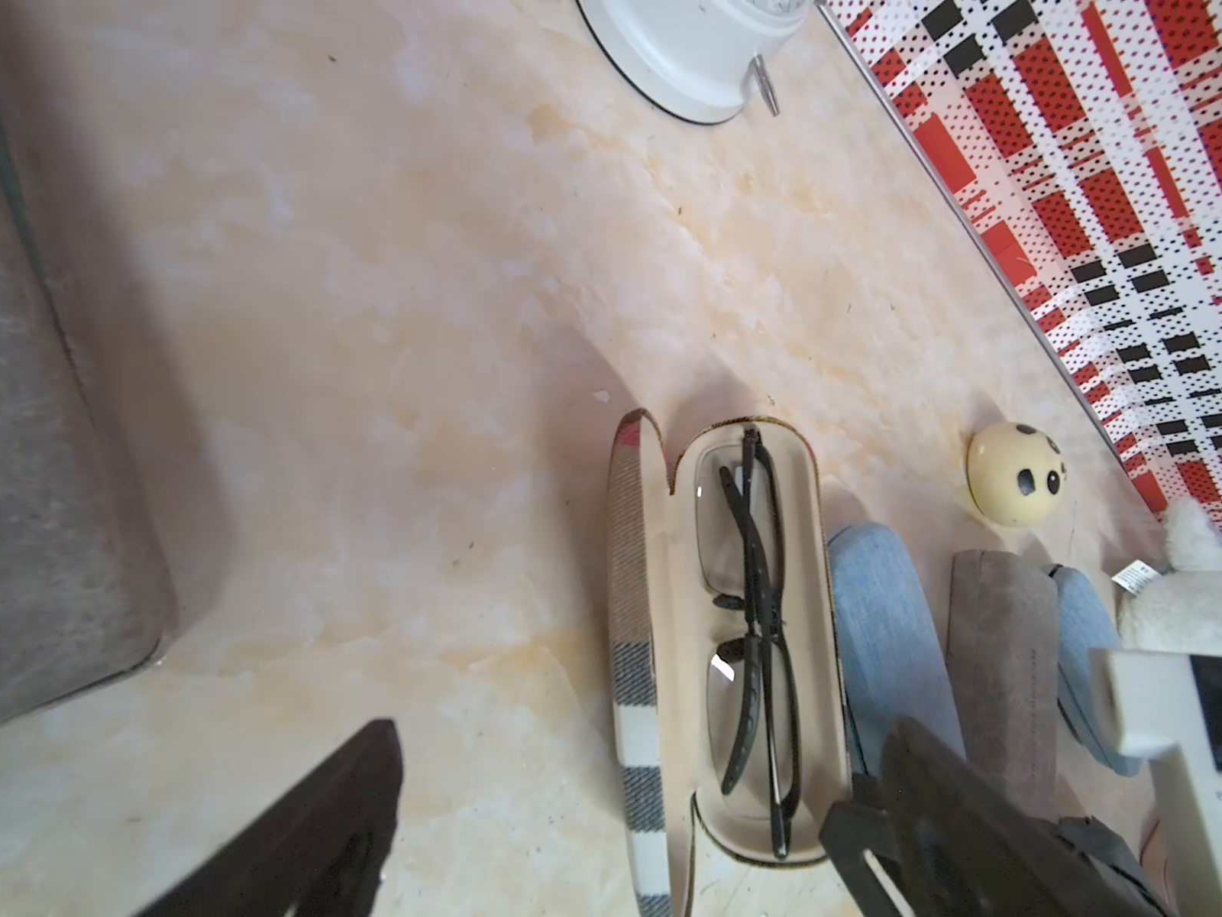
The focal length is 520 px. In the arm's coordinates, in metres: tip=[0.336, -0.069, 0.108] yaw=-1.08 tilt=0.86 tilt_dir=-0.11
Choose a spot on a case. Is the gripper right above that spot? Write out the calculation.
Case: at (632, 618)
Spot straight below the gripper: (481, 665)
Gap right in the picture ≈ 0.028 m
Gap up in the picture ≈ 0.017 m
Picture right, in the arm's axes = (cos(yaw), sin(yaw)) = (cos(-1.08), sin(-1.08)) = (0.471, -0.882)
Picture up, in the arm's axes = (-sin(yaw), cos(yaw)) = (0.882, 0.471)
Move = gap right · picture right + gap up · picture up = 0.028 · (0.471, -0.882) + 0.017 · (0.882, 0.471) = (0.028, -0.017) m
Goal = tip + move = (0.336, -0.069) + (0.028, -0.017) = (0.364, -0.086) m
Length of the move = √(0.028² + (-0.017)²) = 0.033 m
Lined up (within 0.02 m)? 0.033 ≥ 0.02, so no
